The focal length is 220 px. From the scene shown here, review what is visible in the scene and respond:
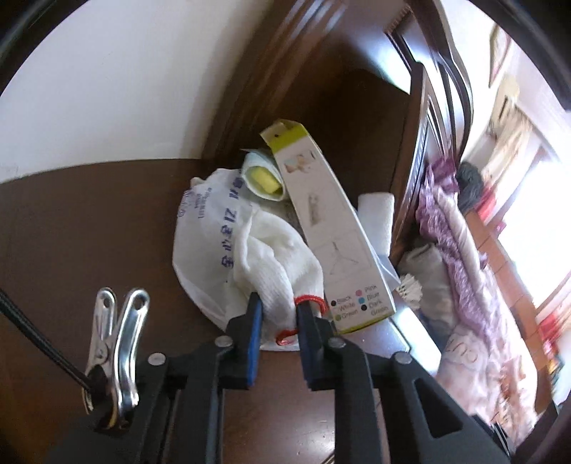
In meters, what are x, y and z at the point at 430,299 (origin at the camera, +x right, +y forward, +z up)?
(0.297, 0.333, -0.109)

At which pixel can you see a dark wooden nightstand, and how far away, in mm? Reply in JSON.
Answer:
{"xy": [89, 232], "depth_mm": 123}

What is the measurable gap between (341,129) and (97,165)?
0.33 metres

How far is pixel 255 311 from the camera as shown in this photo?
0.10 metres

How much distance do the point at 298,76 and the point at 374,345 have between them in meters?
0.30

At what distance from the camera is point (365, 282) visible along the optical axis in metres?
0.13

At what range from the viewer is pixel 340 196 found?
6.06 inches

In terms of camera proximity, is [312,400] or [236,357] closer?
[236,357]

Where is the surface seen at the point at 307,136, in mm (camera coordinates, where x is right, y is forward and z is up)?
(29, 189, 101)

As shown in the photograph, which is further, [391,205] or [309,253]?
[391,205]

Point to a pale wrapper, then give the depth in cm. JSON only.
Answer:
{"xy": [264, 178], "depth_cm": 17.8}

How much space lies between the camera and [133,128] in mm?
175

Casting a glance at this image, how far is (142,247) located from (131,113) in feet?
0.49

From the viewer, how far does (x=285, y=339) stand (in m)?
0.11

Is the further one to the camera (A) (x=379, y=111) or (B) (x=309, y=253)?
(A) (x=379, y=111)

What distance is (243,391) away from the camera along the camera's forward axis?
106 mm

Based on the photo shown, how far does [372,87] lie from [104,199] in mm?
362

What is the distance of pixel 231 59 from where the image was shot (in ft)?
0.56

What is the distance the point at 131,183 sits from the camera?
0.18 metres
